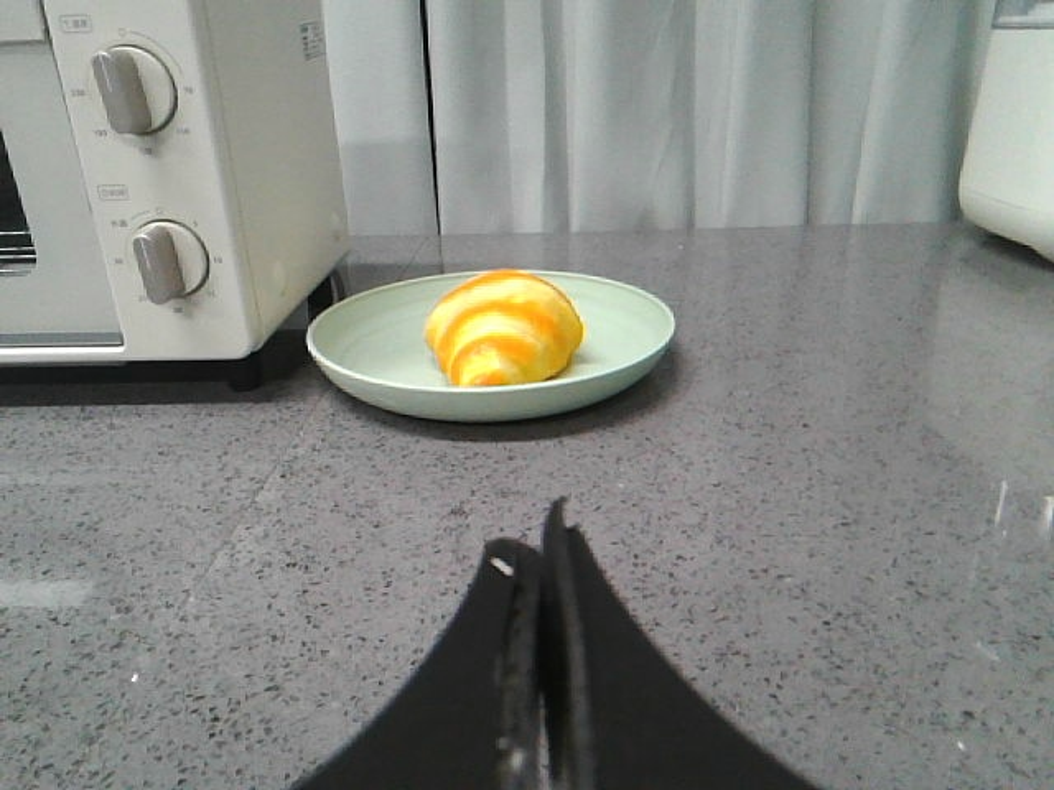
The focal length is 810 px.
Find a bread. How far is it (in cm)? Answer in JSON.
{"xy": [506, 328], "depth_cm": 39.3}
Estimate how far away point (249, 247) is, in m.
0.39
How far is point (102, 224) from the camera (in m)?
0.37
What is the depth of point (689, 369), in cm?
43.9
